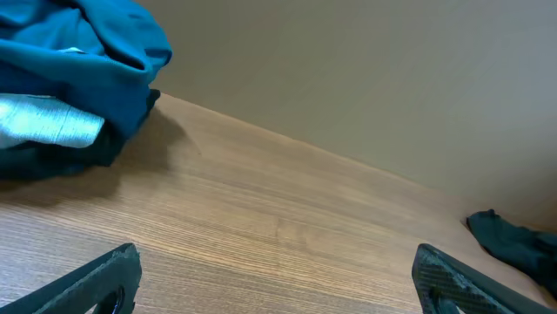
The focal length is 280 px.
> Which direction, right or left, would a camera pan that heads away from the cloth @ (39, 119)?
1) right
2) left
1
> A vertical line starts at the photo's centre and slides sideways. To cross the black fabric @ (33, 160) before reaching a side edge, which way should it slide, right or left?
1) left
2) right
1
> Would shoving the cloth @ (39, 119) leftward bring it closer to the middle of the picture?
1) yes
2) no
2
